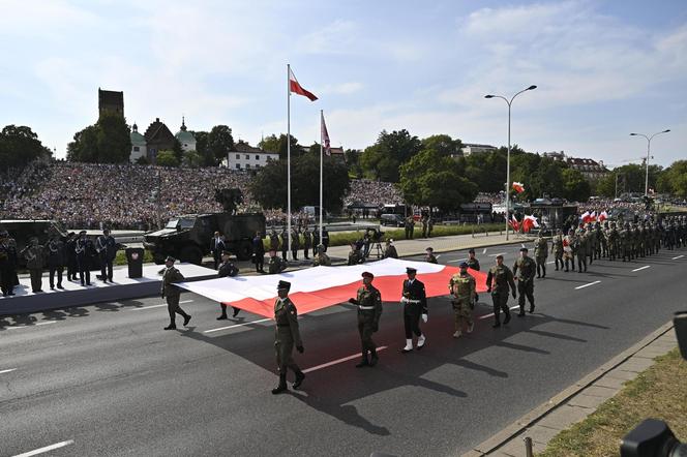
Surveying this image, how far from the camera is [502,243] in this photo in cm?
3959

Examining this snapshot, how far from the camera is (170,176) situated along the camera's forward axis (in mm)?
73562

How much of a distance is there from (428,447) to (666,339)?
7.72m

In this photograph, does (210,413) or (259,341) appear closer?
(210,413)

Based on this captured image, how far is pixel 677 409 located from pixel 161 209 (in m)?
55.2

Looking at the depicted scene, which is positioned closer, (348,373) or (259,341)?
(348,373)

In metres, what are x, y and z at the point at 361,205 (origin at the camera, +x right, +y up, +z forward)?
(2.87, 3.69, 78.31)

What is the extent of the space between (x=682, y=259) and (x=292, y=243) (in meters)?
22.8

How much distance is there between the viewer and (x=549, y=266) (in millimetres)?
25406

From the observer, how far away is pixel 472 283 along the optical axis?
472 inches

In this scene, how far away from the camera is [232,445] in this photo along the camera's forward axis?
672 centimetres

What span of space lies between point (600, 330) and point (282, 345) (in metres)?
8.60

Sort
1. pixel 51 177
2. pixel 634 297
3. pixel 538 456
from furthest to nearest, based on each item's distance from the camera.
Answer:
pixel 51 177
pixel 634 297
pixel 538 456

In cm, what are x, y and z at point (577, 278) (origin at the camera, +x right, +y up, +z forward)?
(1002, -215, 2114)

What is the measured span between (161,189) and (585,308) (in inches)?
2375

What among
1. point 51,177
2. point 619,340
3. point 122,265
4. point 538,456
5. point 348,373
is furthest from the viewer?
point 51,177

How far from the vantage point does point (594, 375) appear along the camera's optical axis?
8.95 metres

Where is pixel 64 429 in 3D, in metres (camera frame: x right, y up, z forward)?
(-4.10, -2.96, 7.26)

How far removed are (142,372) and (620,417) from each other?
27.4ft

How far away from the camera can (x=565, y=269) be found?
2417 cm

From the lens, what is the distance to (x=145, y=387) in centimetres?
896

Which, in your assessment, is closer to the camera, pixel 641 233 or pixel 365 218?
pixel 641 233

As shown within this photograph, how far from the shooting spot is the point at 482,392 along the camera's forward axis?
28.0 feet
